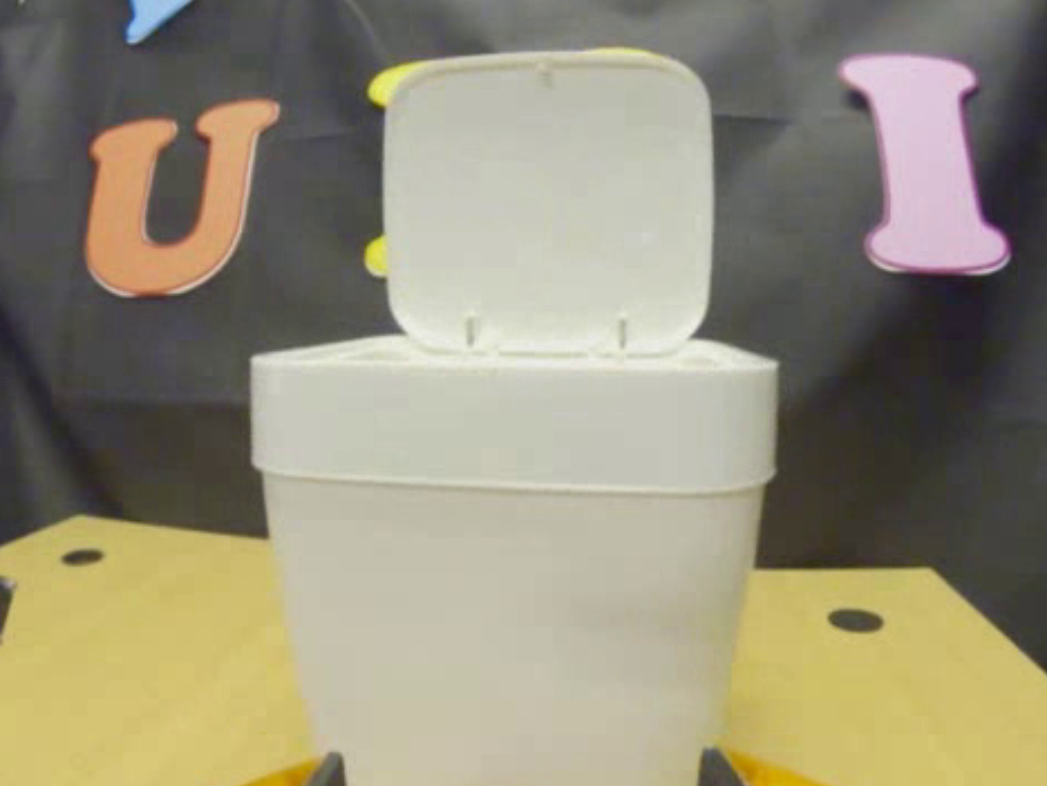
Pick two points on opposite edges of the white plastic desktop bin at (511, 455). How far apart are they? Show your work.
Actual size ≈ 17.6 cm
Opposite edges: (262, 473), (770, 473)
Size in the image = 770 - 262 = 508 px
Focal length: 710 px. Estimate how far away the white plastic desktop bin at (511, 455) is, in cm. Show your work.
Distance from the camera = focal length × actual size / size in the image = 710 × 17.6 / 508 = 24.6 cm
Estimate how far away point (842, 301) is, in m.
0.68
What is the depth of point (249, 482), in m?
0.85
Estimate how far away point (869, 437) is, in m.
0.70
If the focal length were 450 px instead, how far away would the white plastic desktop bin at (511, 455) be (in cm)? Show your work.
Distance from the camera = focal length × actual size / size in the image = 450 × 17.6 / 508 = 15.6 cm
